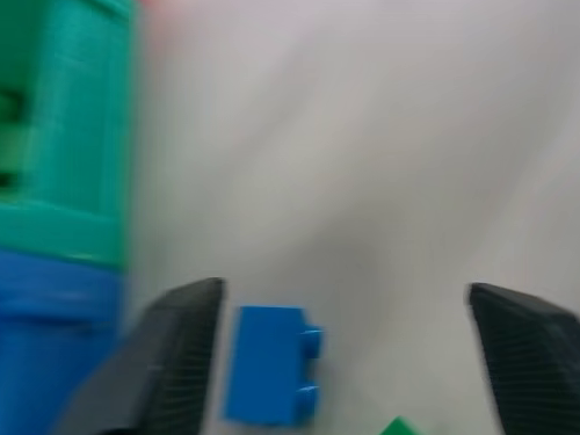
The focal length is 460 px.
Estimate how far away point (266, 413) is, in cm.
12.2
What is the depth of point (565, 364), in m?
0.068
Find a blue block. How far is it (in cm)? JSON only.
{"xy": [272, 392], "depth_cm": 12.4}
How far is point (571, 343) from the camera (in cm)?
7.0
